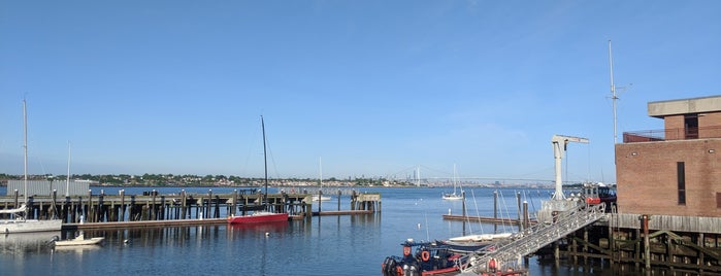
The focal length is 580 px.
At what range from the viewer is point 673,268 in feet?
124

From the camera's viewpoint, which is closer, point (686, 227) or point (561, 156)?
point (686, 227)

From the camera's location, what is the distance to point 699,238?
119 feet

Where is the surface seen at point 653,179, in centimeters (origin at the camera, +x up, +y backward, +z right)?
(-285, -3934, 1995)

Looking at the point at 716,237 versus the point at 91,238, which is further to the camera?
the point at 91,238

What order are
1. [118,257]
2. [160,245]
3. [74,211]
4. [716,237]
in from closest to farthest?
[716,237] → [118,257] → [160,245] → [74,211]

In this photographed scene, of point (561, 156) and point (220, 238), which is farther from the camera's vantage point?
point (220, 238)

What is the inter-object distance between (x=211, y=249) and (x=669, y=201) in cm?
3859

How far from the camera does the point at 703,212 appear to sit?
3681cm

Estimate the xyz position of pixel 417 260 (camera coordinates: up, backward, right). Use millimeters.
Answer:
(-8121, -38375, 3769)

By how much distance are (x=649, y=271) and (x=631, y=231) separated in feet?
11.7

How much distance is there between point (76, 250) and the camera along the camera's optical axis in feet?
168

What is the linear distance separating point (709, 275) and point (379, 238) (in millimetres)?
36806

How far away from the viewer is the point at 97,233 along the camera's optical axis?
64.4 meters

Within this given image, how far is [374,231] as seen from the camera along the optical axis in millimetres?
75438

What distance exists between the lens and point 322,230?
74625mm

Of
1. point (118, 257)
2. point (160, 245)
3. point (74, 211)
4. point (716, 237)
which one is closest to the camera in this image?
point (716, 237)

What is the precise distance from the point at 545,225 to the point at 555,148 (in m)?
8.39

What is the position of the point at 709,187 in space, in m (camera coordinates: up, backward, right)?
(-3.18, -36.69, 22.15)

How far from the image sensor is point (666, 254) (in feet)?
125

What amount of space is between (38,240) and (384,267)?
123ft

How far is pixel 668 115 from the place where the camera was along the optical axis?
136 feet

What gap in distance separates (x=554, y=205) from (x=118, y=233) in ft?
155
